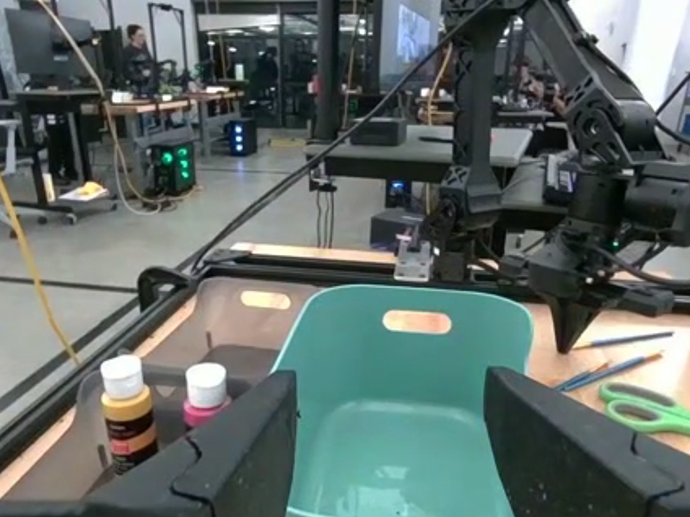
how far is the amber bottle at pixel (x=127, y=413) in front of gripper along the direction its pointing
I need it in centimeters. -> 22.7 centimeters
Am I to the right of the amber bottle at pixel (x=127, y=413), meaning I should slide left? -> yep
